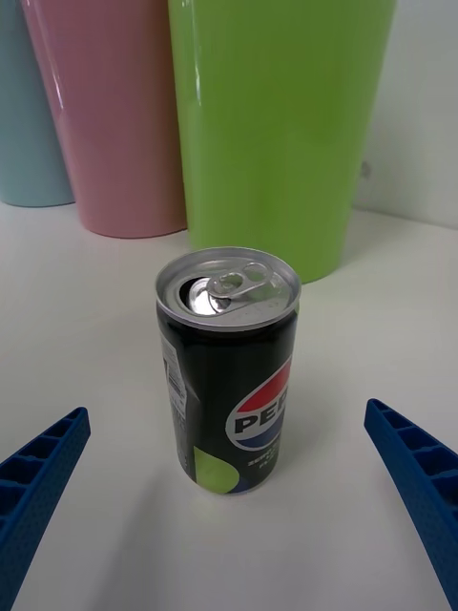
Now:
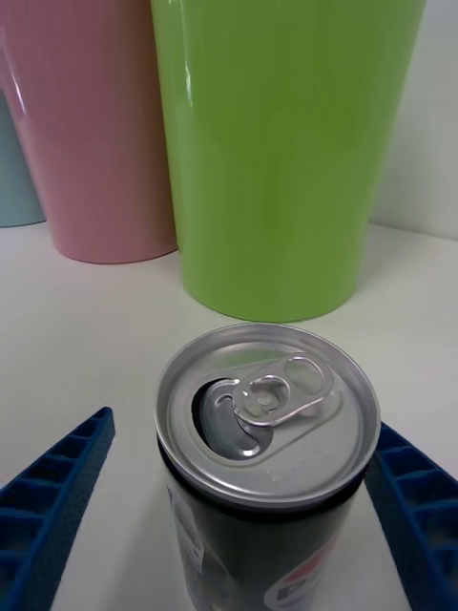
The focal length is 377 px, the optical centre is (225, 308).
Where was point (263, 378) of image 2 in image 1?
[228, 275]
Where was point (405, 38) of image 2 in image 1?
[370, 47]
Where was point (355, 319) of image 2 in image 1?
[337, 286]
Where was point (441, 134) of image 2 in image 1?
[424, 129]
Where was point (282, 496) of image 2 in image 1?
[229, 328]
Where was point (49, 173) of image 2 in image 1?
[80, 158]
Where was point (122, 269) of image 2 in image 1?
[139, 243]
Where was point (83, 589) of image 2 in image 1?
[102, 457]
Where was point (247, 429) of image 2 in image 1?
[214, 301]
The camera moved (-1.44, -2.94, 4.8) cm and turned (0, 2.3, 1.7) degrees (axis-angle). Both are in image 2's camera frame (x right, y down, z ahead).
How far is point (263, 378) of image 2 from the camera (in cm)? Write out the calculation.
In image 1: (228, 275)
Lens distortion: small
With the camera's turn undone = (228, 275) rotated by (0, -2.3, -1.7) degrees = (212, 275)
Parallax in y = 275 − 378 = -103 px
Pixels from centre = 275 − 308 = -33 px
Depth = (focal length × move down − pixels from centre × move ahead) / parallax = (377 × (-2.94) − (-33) × 4.8) / (-103) = (-1108.38 − (-158.4)) / (-103) = -949.98 / (-103) = 9.2 cm
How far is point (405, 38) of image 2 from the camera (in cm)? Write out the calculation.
In image 1: (370, 47)
Lens distortion: too large to triangulate
Depth by eye ≈ 18.7 cm
